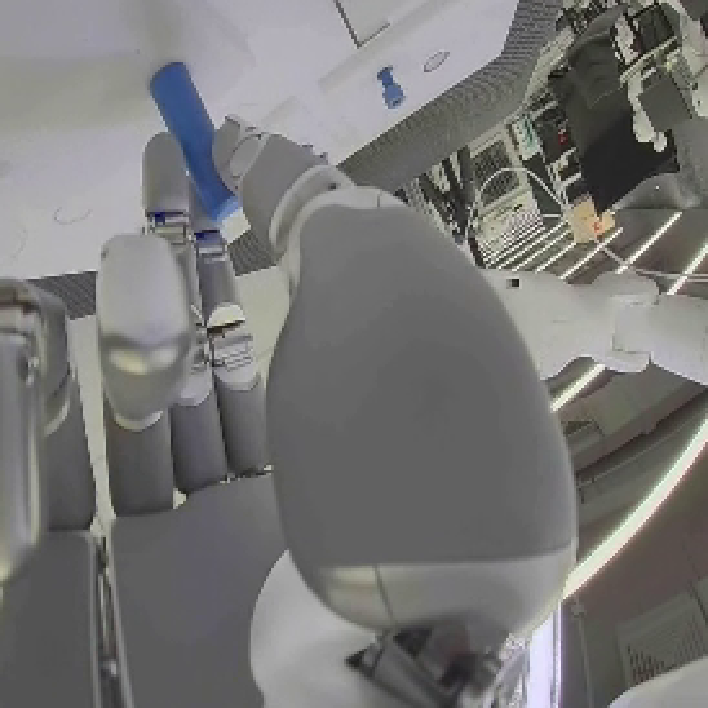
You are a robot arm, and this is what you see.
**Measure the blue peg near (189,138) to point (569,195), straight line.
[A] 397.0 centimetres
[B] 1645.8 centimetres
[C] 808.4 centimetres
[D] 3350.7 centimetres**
[A] 397.0 centimetres

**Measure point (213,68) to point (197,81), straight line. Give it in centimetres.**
0.9 centimetres.

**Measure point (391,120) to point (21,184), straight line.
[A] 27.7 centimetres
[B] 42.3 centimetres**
[A] 27.7 centimetres

